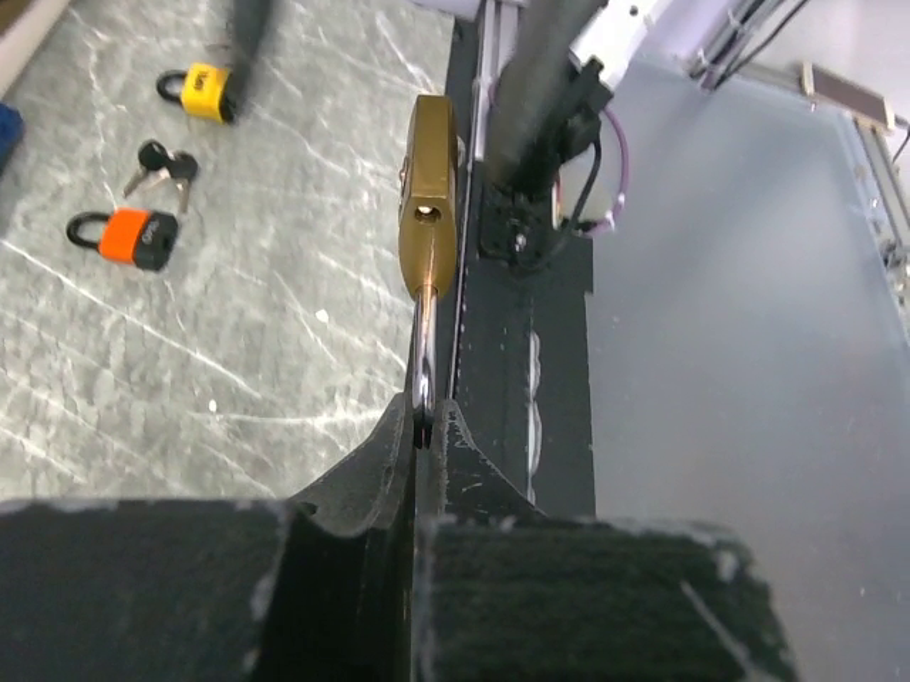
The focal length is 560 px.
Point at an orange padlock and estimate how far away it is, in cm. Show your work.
Pixel: (137, 237)
Edge pixels: (68, 224), (174, 245)
Size in the image = √((174 - 68)² + (245 - 224)²) = 108 px
Real size ≈ 8.0 cm
Distance from the camera = focal length × real size / size in the image = 560 × 8.0 / 108 = 41.5 cm
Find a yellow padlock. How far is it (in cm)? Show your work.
Pixel: (196, 88)
Edge pixels: (192, 115), (204, 64)
Size in the image = √((204 - 192)² + (115 - 64)²) = 52 px
Real size ≈ 4.7 cm
Distance from the camera = focal length × real size / size in the image = 560 × 4.7 / 52 = 50.6 cm
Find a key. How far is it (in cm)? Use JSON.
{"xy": [152, 157], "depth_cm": 45.3}
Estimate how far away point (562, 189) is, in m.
0.570
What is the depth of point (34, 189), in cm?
43.0
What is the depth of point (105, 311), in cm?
40.3
